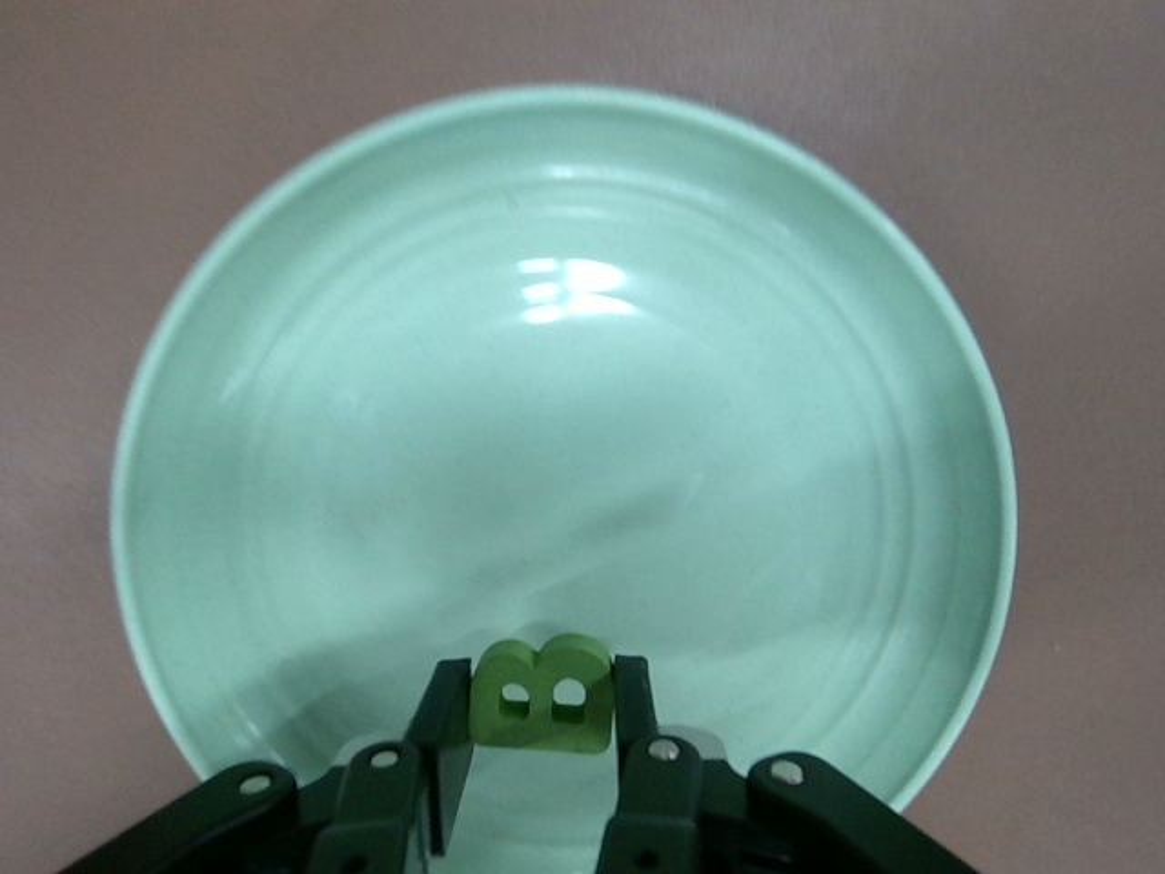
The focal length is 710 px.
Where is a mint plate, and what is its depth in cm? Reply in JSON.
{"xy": [330, 457], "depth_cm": 17.2}
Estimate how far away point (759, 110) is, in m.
0.16
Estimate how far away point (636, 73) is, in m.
0.16
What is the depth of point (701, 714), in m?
0.18
